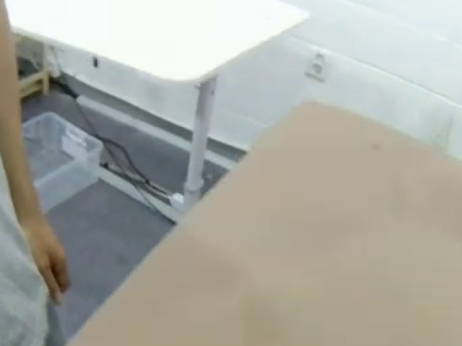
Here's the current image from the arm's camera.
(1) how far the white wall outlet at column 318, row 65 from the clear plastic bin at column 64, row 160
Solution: 1070 millimetres
